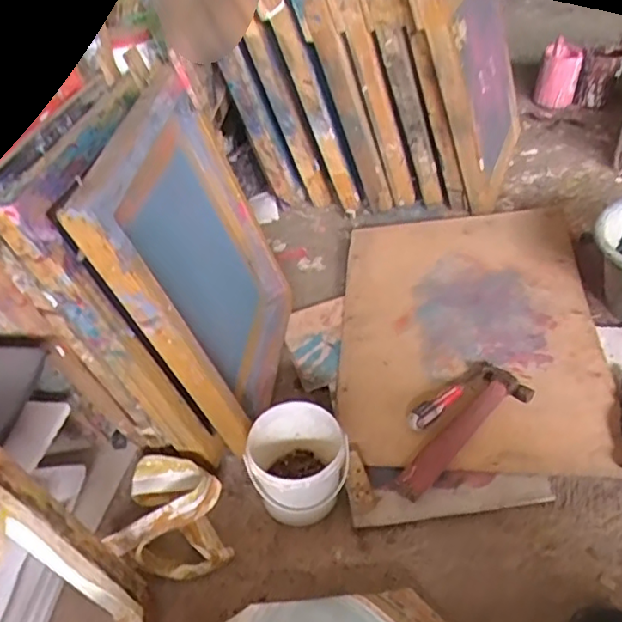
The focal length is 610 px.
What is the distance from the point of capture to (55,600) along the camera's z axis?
0.74 metres

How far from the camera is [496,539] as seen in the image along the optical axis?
78.3 centimetres

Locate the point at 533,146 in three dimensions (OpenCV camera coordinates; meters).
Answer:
(0.515, -0.380, 1.418)

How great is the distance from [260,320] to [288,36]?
19.10 inches

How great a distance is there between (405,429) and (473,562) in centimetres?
19.6

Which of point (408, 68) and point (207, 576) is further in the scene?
point (408, 68)

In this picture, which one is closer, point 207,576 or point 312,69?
point 207,576

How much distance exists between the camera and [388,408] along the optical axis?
2.993ft

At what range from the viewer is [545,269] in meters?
1.09

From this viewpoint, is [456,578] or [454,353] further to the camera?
[454,353]

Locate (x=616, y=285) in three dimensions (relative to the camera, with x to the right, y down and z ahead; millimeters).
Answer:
(482, -40, 968)

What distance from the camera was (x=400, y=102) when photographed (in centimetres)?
111.4

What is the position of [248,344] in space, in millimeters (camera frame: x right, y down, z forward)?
(-99, 53, 979)

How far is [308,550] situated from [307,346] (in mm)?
333

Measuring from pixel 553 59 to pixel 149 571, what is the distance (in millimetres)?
1433

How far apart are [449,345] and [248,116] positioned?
1.878 feet

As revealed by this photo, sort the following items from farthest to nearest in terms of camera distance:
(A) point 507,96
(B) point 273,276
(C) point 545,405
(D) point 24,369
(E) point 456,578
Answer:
(A) point 507,96 → (B) point 273,276 → (C) point 545,405 → (E) point 456,578 → (D) point 24,369

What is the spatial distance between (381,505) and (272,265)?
426mm

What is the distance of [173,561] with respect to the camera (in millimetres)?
784

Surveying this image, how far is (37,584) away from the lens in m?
0.73

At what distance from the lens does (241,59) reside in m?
1.09

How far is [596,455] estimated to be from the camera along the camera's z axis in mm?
835

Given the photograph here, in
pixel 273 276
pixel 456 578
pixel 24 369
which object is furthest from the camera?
pixel 273 276
